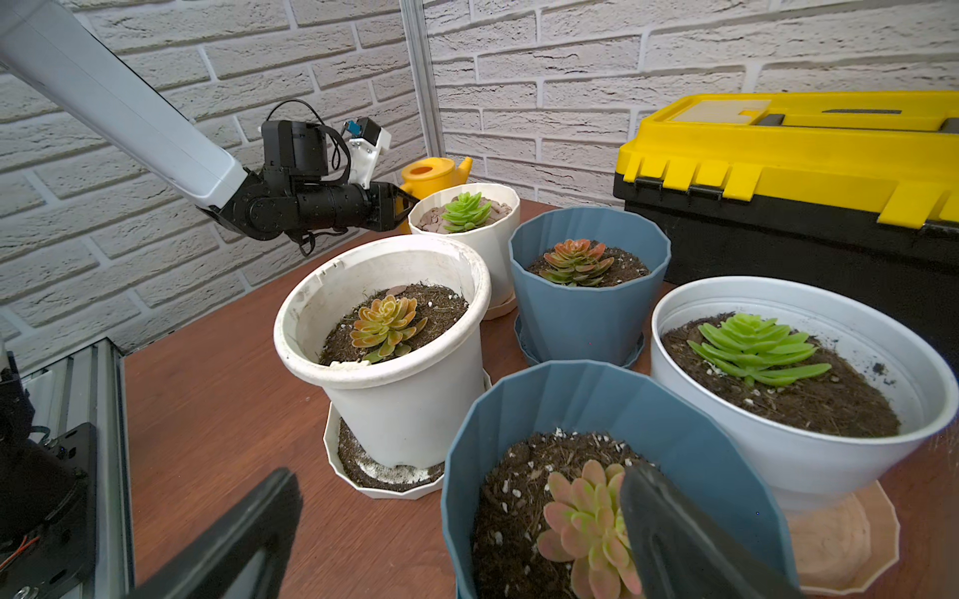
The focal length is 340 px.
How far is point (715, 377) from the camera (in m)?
0.218
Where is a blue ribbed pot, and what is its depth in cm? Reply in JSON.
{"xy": [581, 323], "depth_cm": 27.8}
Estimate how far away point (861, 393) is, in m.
0.196
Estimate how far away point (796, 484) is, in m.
0.170
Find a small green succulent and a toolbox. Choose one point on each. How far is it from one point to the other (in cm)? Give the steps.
Small green succulent: pixel (754, 344), depth ~ 21.0 cm
Toolbox: pixel (807, 188), depth ~ 28.5 cm
Gap across the image ~ 15.8 cm
Depth gap = 28.5 - 21.0 = 7.5 cm
Distance = sqrt(gap across the image**2 + depth gap**2) = sqrt(15.8**2 + 7.5**2) = 17.5 cm
